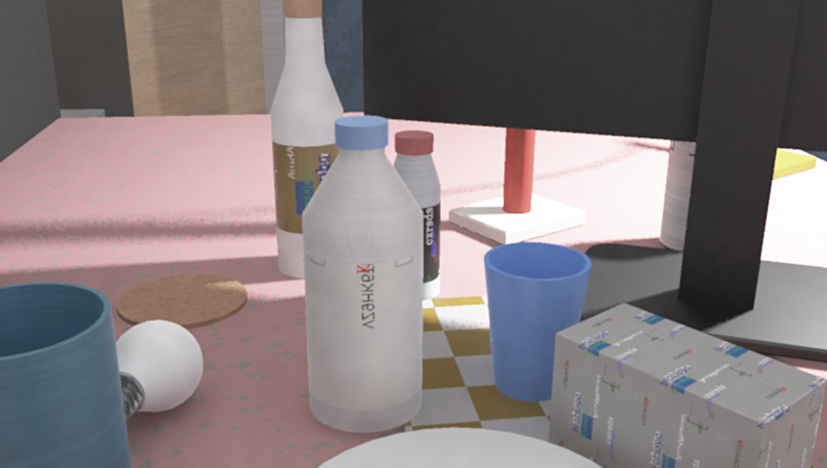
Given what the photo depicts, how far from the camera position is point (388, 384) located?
0.496m

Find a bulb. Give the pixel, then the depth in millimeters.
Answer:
[157,367], 498 millimeters

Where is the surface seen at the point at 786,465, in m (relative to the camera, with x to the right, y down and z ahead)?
(0.181, 0.112, 0.416)

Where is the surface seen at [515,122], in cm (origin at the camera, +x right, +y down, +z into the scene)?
(8.1, -8.9, 68.4)

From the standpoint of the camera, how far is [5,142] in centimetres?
110.2

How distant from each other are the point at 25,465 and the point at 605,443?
11.20 inches

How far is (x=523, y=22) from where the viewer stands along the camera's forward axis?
0.658 m

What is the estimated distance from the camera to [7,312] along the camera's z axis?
426mm

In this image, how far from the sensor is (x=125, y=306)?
0.664m

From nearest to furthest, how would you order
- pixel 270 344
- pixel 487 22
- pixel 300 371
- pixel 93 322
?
1. pixel 93 322
2. pixel 300 371
3. pixel 270 344
4. pixel 487 22

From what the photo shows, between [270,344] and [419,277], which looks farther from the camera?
[270,344]

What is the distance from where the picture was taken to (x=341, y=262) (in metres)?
0.469

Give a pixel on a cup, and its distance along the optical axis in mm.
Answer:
[531,311], 509 mm

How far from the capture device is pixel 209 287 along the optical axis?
70.1cm

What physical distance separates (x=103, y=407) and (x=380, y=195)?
0.177 meters

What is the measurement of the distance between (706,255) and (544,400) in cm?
19.4

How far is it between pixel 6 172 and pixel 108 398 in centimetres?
75.1

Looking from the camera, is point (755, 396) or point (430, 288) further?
point (430, 288)

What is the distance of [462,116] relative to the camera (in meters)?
0.697
